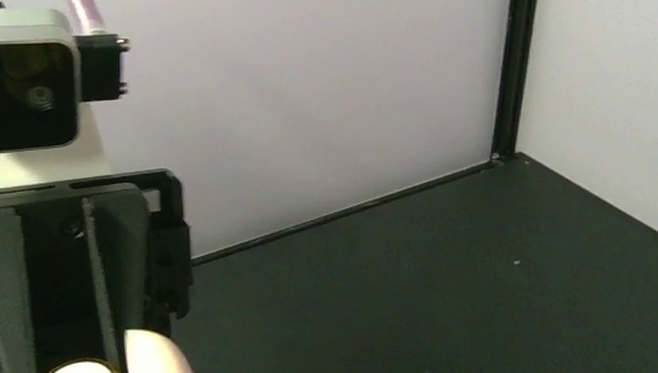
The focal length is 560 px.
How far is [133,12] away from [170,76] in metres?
0.090

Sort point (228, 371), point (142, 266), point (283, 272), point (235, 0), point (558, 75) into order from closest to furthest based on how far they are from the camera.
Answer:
1. point (142, 266)
2. point (228, 371)
3. point (235, 0)
4. point (283, 272)
5. point (558, 75)

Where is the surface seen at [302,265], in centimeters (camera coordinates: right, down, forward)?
(-3.7, 10.3, 74.1)

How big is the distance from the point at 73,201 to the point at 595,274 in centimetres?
68.0

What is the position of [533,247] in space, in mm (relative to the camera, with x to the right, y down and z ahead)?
(262, 78, 762)

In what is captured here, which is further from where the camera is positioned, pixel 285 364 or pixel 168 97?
pixel 168 97

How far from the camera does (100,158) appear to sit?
0.205 m

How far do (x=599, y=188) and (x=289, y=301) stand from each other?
0.489 metres

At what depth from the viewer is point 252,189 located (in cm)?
79.5

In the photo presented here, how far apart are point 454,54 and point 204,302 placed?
1.696ft

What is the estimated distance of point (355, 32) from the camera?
2.492 feet

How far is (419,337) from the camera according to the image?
25.11 inches

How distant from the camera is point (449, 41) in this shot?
0.848 meters

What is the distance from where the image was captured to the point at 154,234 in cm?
20.4

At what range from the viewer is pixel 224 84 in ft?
2.295

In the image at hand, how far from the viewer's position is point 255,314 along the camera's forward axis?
669 mm

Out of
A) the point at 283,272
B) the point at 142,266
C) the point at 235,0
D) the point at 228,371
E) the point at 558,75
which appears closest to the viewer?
the point at 142,266

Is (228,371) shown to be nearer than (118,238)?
No

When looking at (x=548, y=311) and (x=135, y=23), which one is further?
(x=548, y=311)

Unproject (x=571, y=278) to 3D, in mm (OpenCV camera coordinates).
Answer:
(287, 109, 713)

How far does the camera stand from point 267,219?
2.726 ft

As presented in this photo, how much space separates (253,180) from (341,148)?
5.61 inches

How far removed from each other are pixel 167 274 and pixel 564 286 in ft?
1.969
